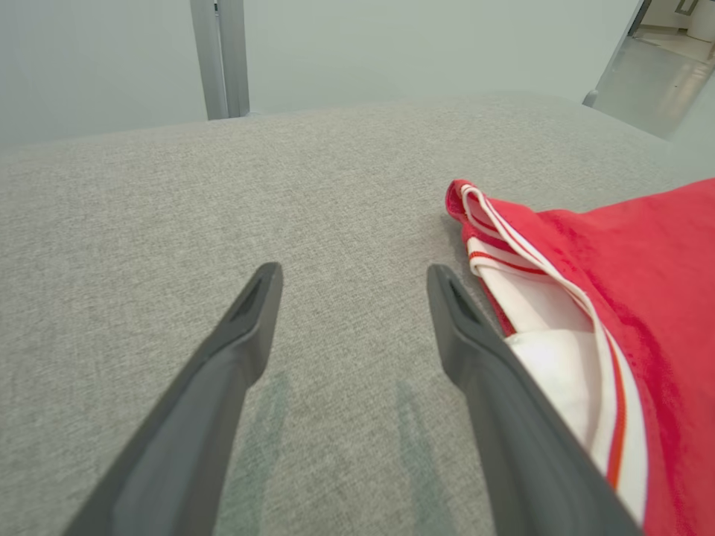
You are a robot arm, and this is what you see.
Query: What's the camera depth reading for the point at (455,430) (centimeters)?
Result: 13.2 centimeters.
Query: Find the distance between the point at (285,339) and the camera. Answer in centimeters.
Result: Its depth is about 14.6 centimeters.
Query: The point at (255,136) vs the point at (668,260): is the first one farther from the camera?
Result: yes
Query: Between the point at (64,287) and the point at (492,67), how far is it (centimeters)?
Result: Around 90.8 centimeters, point to point.
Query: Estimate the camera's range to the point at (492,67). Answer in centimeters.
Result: I'd say 80.4 centimeters.
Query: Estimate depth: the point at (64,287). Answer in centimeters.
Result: 14.8 centimeters or so.
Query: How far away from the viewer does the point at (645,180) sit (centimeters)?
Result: 30.5 centimeters, roughly.
